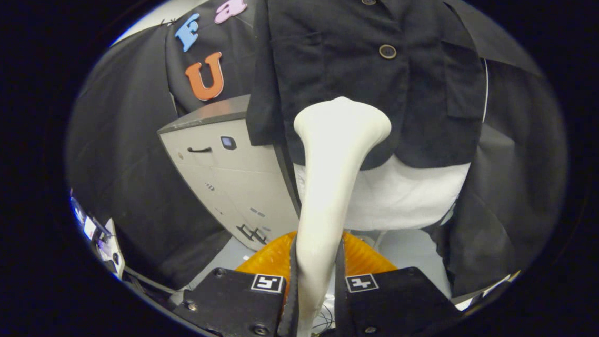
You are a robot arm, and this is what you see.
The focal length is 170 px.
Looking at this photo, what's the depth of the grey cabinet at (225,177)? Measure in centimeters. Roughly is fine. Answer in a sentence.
The z-distance from the camera to the grey cabinet at (225,177) is 49 centimeters.

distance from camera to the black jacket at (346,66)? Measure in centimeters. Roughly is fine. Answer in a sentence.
The camera is separated from the black jacket at (346,66) by 19 centimeters.

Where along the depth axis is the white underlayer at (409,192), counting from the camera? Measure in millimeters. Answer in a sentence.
The white underlayer at (409,192) has a depth from the camera of 275 millimeters.

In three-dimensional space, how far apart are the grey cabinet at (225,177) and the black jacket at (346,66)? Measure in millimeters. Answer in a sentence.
The grey cabinet at (225,177) and the black jacket at (346,66) sit about 461 millimeters from each other.

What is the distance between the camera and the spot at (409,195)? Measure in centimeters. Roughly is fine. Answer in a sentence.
From the viewpoint of this photo, the spot at (409,195) is 28 centimeters away.

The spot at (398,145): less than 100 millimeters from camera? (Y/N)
N

